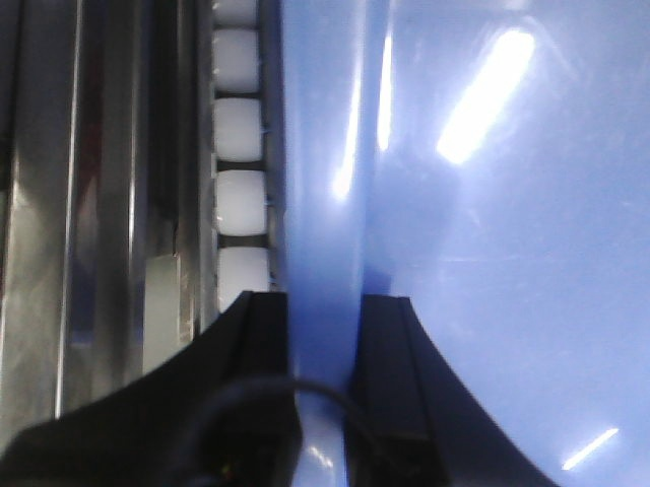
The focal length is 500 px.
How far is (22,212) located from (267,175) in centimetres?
10.2

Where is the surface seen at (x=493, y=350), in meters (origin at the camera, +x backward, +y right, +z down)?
(-0.170, 0.061, 0.044)

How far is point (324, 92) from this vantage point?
8.6cm

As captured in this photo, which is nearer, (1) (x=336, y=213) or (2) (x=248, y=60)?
(1) (x=336, y=213)

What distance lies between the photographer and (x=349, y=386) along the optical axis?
0.09m

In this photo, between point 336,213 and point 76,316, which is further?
point 76,316

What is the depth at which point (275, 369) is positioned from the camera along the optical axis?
0.09 m

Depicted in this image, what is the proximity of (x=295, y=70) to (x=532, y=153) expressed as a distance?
104 millimetres

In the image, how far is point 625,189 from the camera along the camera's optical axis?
0.535ft

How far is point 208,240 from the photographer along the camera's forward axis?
0.726ft

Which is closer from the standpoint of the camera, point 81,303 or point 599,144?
point 599,144

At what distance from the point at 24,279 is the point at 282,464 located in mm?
174

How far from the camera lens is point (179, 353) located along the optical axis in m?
0.08

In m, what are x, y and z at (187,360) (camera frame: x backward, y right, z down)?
(-0.081, -0.020, 0.022)

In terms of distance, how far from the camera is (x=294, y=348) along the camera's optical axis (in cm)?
9.1

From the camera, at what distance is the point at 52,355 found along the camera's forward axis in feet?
0.67

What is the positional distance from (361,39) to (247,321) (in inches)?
2.19
